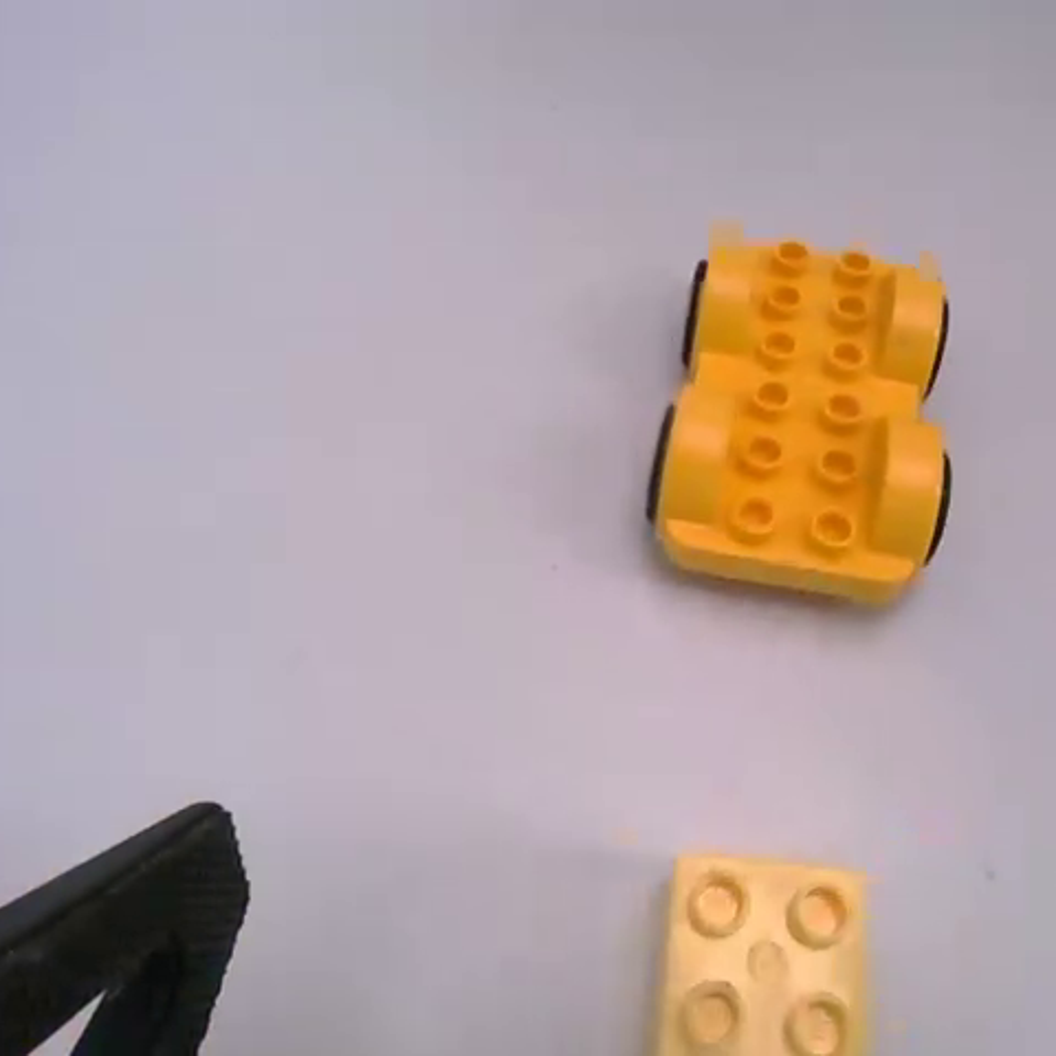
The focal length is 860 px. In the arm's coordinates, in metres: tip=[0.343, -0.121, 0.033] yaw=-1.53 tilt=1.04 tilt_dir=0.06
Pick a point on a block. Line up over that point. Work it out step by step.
Block: at (766, 958)
Spot straight below the gripper: (670, 928)
Error right in the picture ~ 0.015 m
Error up in the picture ~ -0.004 m
Picture right, in the arm's axes = (cos(yaw), sin(yaw)) = (cos(-1.53), sin(-1.53)) = (0.041, -0.999)
Picture up, in the arm's axes = (-sin(yaw), cos(yaw)) = (0.999, 0.041)
Move = error right * picture right + error up * picture up = 0.015 * (0.041, -0.999) + (-0.004) * (0.999, 0.041) = (-0.003, -0.015) m
Target = tip + move = (0.343, -0.121) + (-0.003, -0.015) = (0.340, -0.136) m
Length of the move = sqrt((-0.003)**2 + (-0.015)**2) = 0.015 m
Lined up before moving (within 0.02 m)? 0.015 < 0.02, so yes
